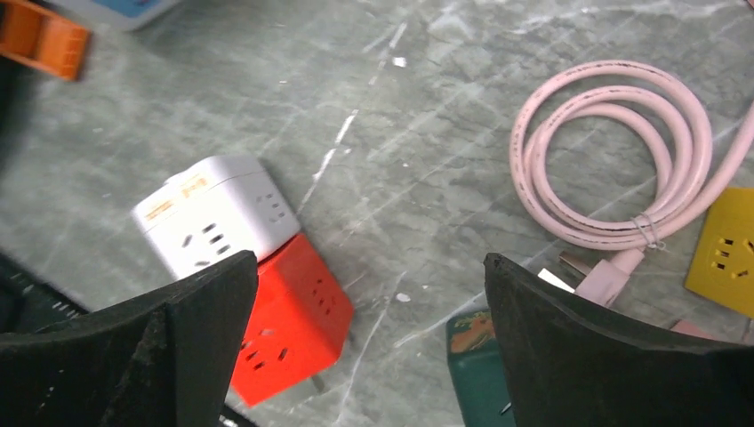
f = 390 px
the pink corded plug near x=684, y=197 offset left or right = Right by 6 inches
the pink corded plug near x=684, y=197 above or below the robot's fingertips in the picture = Above
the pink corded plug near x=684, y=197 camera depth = 7 inches
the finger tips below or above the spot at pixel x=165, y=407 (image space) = Above
